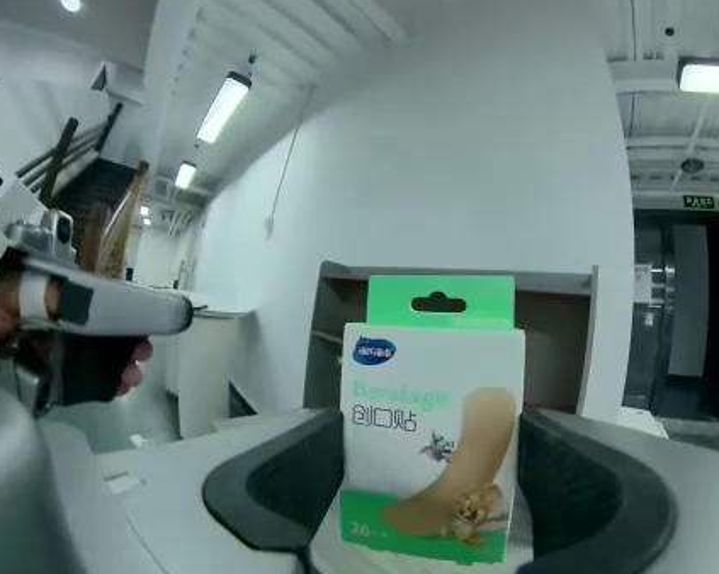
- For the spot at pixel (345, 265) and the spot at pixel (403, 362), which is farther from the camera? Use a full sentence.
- Comparing the spot at pixel (403, 362) and the spot at pixel (345, 265), the more distant object is the spot at pixel (345, 265).
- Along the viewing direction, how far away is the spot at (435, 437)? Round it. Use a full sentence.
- The distance between the lens and the spot at (435, 437) is 0.08 m.
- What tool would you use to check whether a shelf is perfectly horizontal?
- A spirit level
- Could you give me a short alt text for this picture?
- A gripper holds a green and white bandage package in a white room with ceiling lights.
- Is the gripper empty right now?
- No, the gripper is holding a package.
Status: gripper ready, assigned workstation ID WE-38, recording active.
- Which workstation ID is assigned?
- The assigned workstation ID is WE-38.
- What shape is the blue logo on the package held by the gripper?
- The blue logo is an oval.
